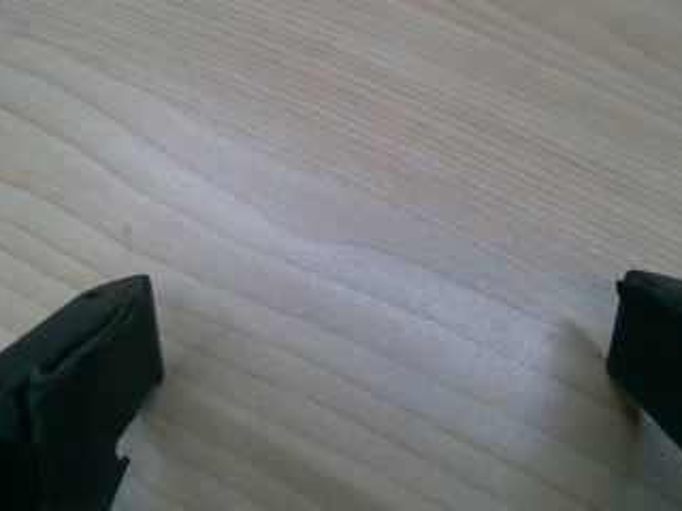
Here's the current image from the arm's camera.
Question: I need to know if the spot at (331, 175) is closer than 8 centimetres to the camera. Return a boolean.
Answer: false

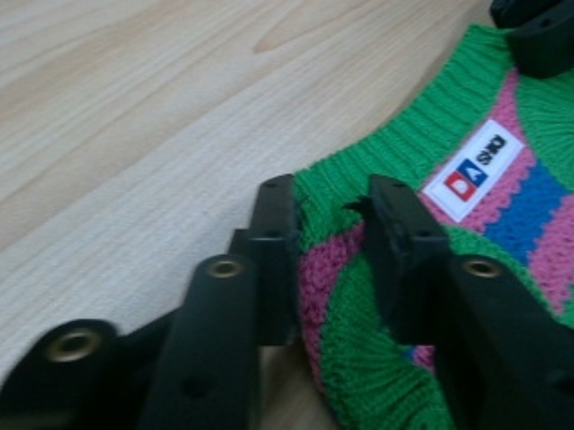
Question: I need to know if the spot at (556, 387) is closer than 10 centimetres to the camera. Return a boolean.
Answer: true

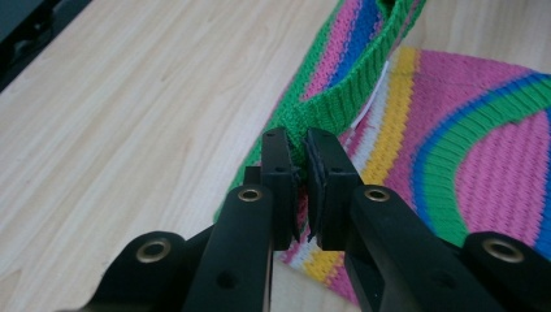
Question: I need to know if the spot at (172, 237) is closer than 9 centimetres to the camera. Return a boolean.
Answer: true

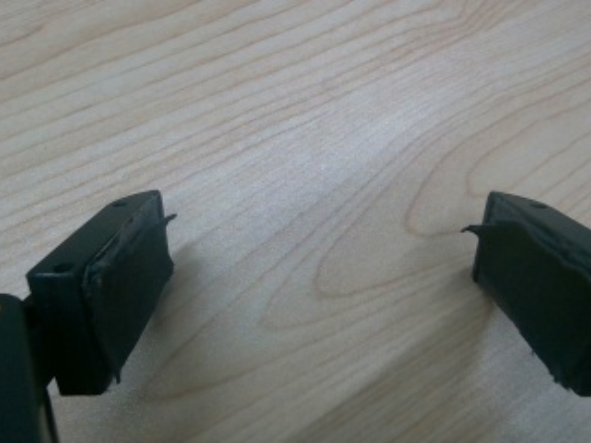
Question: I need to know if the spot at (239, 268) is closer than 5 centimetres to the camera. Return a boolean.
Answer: false

